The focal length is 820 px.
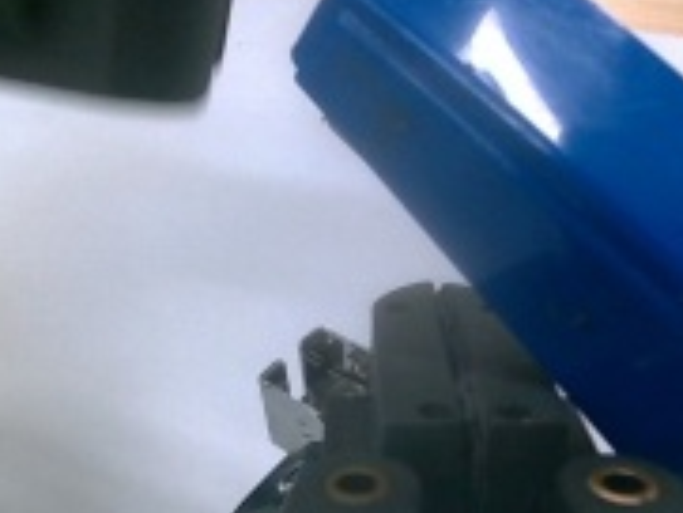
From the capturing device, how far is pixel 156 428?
6.82 inches

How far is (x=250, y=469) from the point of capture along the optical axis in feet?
0.527

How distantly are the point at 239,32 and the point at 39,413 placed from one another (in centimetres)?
20.4

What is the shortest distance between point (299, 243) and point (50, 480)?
87 mm

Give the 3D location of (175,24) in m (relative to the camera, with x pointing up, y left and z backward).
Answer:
(0.025, 0.018, -0.092)

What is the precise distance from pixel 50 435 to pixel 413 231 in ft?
0.332

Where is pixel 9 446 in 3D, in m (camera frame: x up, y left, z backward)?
(-0.041, 0.071, -0.175)

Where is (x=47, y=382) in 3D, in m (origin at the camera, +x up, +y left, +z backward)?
(-0.029, 0.068, -0.190)

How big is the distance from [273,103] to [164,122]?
3.8 cm

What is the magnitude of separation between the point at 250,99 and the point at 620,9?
6.93 inches

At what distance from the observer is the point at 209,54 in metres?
0.100

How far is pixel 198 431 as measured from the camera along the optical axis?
17.1 cm

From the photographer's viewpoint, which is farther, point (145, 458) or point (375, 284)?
point (375, 284)

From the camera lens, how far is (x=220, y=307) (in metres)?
0.203

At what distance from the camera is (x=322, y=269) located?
0.208m

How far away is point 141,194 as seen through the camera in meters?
0.252

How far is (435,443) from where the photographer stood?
0.236 ft

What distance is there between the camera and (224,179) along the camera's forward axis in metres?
0.251

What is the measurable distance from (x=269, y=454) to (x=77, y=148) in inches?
6.22

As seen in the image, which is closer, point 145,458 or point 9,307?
point 145,458
